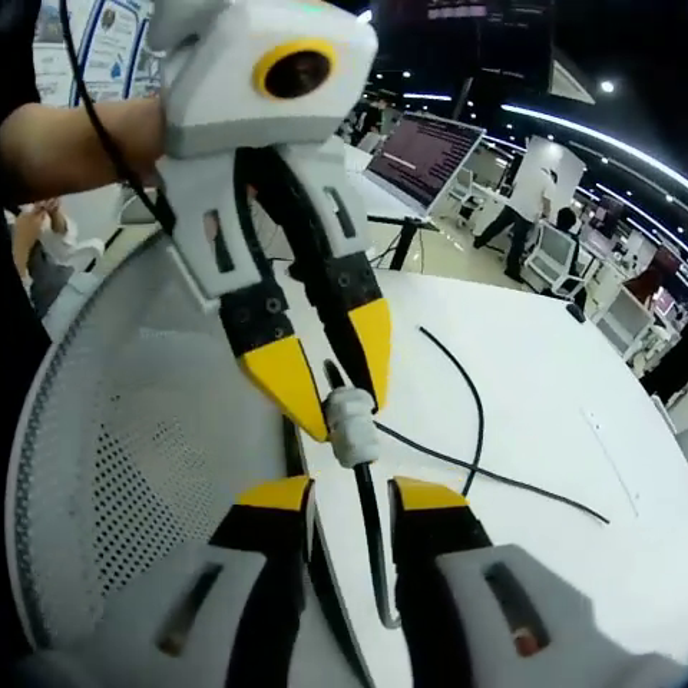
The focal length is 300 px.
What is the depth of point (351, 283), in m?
0.121
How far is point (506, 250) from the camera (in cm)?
380.0
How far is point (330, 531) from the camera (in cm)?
25.2
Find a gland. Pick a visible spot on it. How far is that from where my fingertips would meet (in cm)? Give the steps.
Where the fingertips would meet: pixel (364, 484), depth ~ 12.5 cm
Gland: pixel (351, 420), depth ~ 11.3 cm
Ahead = object depth - fingertip depth = 11.3 - 12.5 = -1.2 cm
Right of the fingertips ~ -0.6 cm
Down from the fingertips ~ -3.3 cm
Straight-line distance = sqrt(ahead**2 + right**2 + down**2) = sqrt((-1.2)**2 + (-0.6)**2 + (-3.3)**2) = 3.6 cm
